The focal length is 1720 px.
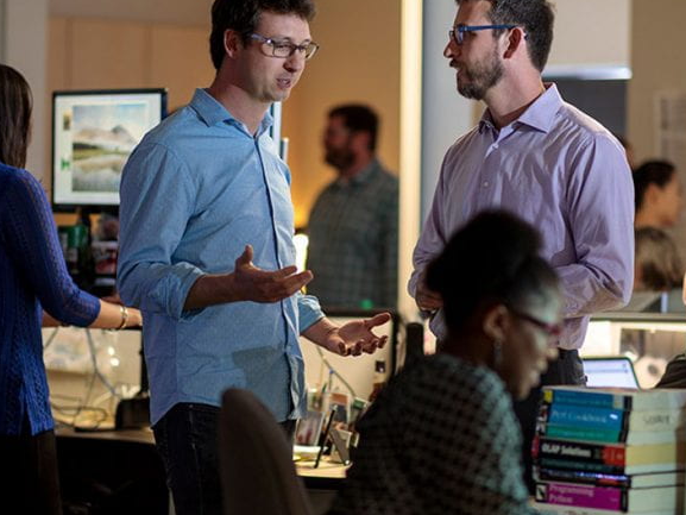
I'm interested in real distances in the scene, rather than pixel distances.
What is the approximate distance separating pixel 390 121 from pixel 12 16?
2.59 meters

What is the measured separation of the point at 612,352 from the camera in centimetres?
461

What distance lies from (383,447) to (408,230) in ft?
8.42

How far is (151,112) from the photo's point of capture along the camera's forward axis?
503cm

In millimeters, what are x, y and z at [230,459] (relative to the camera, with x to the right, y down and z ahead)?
(-167, 299, 2545)

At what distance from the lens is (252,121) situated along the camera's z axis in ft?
11.2

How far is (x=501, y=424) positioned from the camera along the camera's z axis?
7.54 feet

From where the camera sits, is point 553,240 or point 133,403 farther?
point 133,403

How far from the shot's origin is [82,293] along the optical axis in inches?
152

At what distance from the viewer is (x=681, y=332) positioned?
456 centimetres

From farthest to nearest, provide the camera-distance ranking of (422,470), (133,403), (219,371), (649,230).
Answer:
(649,230) > (133,403) > (219,371) > (422,470)

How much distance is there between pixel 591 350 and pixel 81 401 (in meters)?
1.51

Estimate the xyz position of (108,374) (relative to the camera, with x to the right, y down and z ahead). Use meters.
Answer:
(-0.68, 0.34, 5.03)

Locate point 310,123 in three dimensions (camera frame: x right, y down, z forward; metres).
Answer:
(-0.18, -0.74, 9.56)

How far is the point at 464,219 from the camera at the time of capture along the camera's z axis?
11.5 feet

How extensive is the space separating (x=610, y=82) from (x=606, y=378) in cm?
789

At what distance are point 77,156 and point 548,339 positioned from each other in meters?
2.98

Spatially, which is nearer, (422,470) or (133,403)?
(422,470)

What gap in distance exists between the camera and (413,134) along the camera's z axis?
499 cm

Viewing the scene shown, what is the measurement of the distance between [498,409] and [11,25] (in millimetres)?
5068

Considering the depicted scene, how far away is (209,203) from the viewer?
10.8 feet

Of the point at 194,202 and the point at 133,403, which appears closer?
the point at 194,202

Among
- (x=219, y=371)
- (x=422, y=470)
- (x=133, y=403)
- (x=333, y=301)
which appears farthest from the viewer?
(x=333, y=301)
